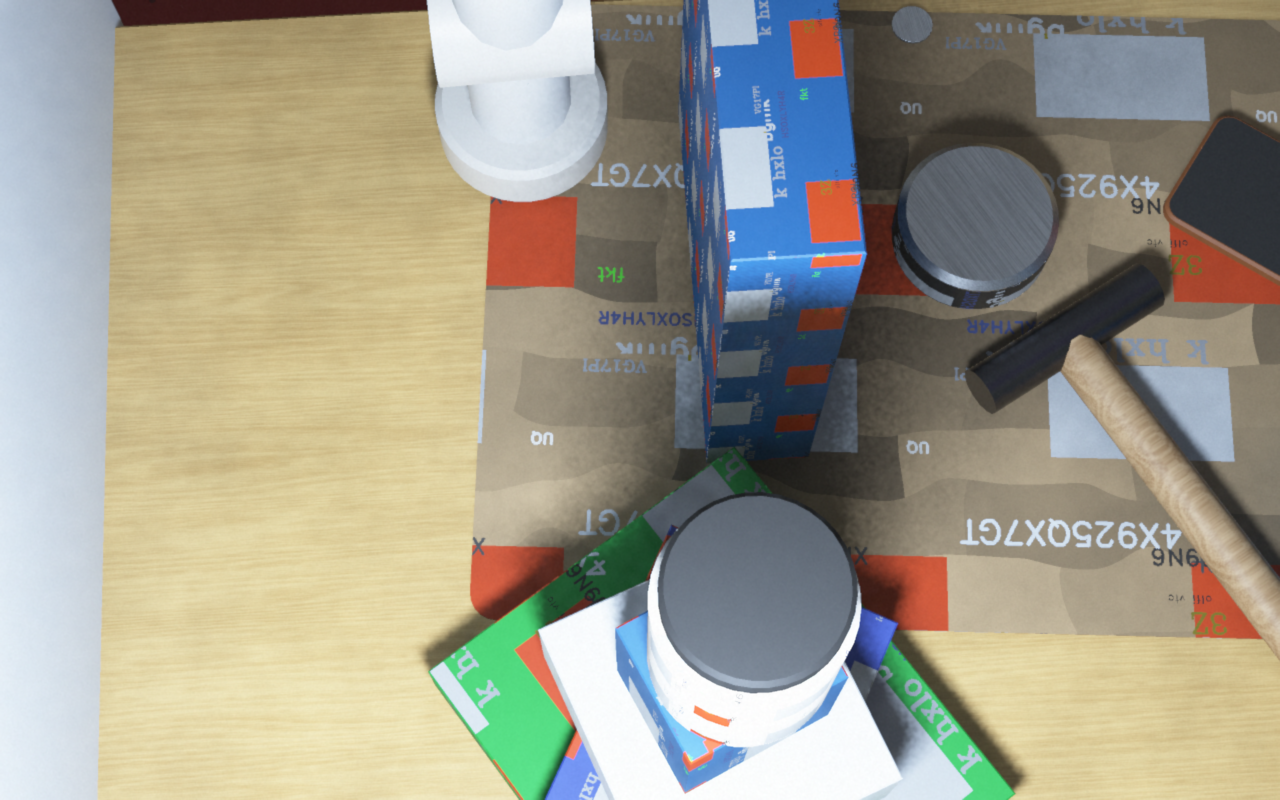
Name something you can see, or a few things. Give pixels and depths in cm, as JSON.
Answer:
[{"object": "box", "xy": [768, 215], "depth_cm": 78.9}, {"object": "jar", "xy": [750, 618], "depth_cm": 67.8}]

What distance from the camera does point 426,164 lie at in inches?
43.29

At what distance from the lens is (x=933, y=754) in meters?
0.959

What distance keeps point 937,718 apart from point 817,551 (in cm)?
30.8

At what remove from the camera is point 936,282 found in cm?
105.0

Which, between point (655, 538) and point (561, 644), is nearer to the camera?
point (561, 644)

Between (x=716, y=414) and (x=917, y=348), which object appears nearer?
(x=716, y=414)

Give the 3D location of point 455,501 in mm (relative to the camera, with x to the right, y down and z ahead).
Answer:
(-96, 53, 1039)

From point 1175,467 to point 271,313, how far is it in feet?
1.570

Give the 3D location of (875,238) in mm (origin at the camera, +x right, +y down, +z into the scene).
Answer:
(127, -87, 1086)

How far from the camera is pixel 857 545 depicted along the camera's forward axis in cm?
103.1

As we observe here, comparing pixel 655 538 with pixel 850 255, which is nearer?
pixel 850 255

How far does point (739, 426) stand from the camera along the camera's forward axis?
98.7cm

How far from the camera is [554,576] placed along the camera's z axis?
1026 mm

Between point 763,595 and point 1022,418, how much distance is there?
40.9cm

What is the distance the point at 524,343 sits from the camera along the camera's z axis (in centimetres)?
106.6

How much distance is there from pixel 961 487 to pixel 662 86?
0.912ft

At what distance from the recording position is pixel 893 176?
109.7 centimetres
